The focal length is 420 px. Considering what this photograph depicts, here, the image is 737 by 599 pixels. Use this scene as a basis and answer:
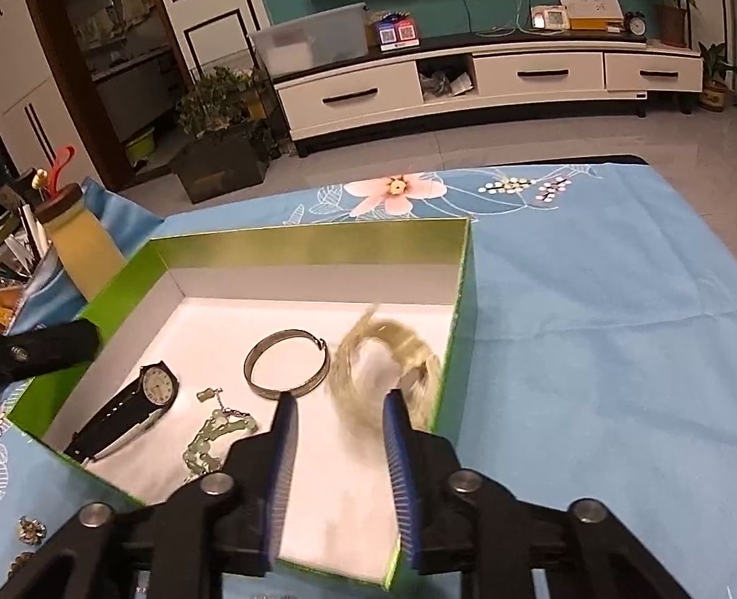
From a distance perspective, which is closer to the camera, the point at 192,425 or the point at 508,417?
the point at 508,417

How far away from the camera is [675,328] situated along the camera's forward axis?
0.229 meters

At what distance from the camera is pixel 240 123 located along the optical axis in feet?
5.784

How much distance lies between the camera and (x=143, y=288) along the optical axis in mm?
329

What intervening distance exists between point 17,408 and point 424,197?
0.414m

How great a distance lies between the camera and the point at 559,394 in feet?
0.728

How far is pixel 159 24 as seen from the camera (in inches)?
113.54

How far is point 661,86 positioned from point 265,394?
6.896 ft

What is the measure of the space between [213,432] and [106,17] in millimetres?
4424

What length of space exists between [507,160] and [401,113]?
50.9 cm

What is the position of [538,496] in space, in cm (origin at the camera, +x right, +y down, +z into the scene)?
(8.7, 9.8, 18.1)

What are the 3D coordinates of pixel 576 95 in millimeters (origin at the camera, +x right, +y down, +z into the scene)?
(925, -882, 1505)

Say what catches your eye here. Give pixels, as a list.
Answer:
- box (458,290)
- bangle (285,364)

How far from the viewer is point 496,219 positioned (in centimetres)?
36.6

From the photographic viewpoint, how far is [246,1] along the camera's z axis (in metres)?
1.551

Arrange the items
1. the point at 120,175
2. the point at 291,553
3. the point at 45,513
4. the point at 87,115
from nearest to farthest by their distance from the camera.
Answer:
the point at 291,553
the point at 45,513
the point at 87,115
the point at 120,175

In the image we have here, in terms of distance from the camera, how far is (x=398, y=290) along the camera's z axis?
0.966ft

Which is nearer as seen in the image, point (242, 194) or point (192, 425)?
point (192, 425)
